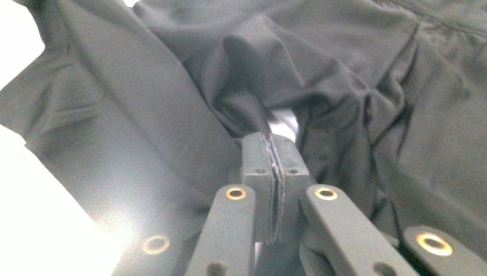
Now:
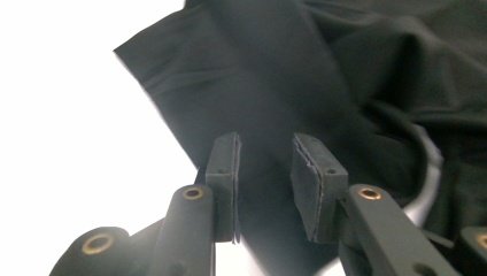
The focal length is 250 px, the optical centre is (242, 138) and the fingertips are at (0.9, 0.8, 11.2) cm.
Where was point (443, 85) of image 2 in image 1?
[289, 71]
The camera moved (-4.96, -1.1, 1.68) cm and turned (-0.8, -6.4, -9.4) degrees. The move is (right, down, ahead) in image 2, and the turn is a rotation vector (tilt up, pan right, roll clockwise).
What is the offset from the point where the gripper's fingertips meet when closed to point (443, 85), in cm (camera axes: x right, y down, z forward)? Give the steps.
In image 1: (289, 71)
Lens distortion: small
With the camera's turn undone = (289, 71) rotated by (0.8, 6.4, 9.4) degrees = (330, 76)
Parallax in x = 330 - 443 = -113 px
Pixels from centre = 330 - 242 = 88 px
Depth = (focal length · move right - pixels from centre · move ahead) / parallax = (250 · (-4.96) - 88 · 1.68) / (-113) = (-1240 - 147.84) / (-113) = -1387.84 / (-113) = 12.3 cm
Right of the camera = (x - centre x) · depth / focal length = (443 - 242) · 12.3 / 250 = 9.9 cm
Down from the camera = (y - centre y) · depth / focal length = (85 - 138) · 12.3 / 250 = -2.6 cm
Offset = (right, down, depth) - fingertips = (9.9, -2.6, 12.3) - (0.9, 0.8, 11.2) = (9.0, -3.4, 1.1) cm
Would closing now pinch that exact spot? no
